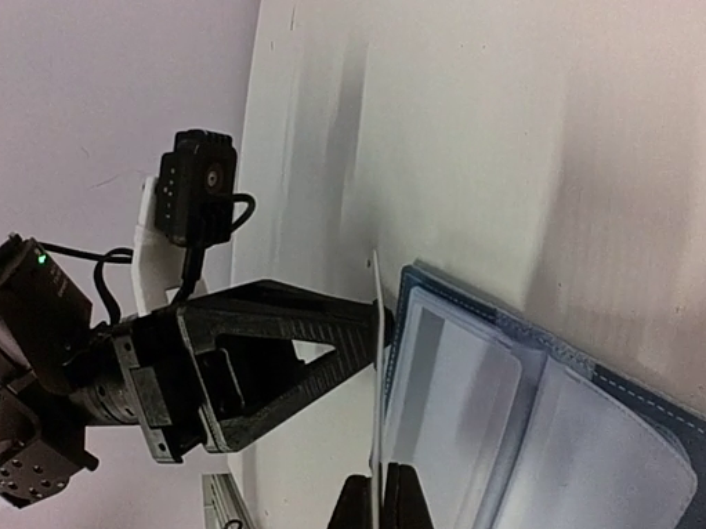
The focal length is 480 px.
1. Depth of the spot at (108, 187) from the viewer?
about 49.5 centimetres
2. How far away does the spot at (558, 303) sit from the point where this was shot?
about 13.0 centimetres
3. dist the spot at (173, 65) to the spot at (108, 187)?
about 16.3 centimetres
